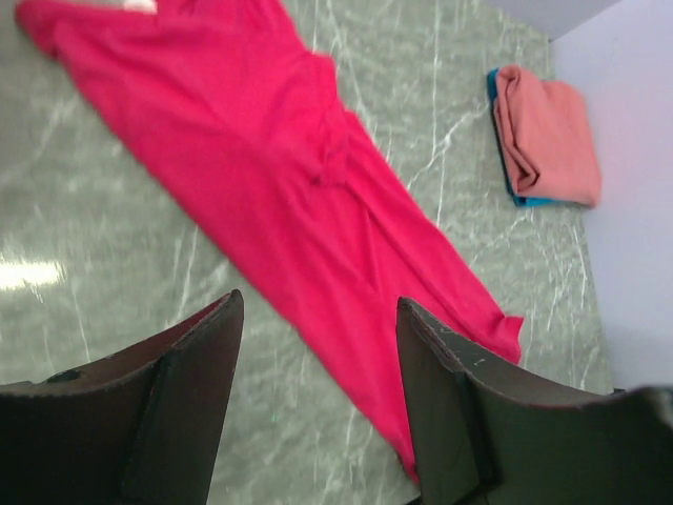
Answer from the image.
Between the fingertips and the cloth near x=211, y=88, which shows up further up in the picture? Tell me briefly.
In the picture, the cloth near x=211, y=88 appears further up.
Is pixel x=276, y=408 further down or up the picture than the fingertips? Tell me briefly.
In the picture, pixel x=276, y=408 appears further down.
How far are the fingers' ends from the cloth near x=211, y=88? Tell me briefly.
30.5 centimetres.
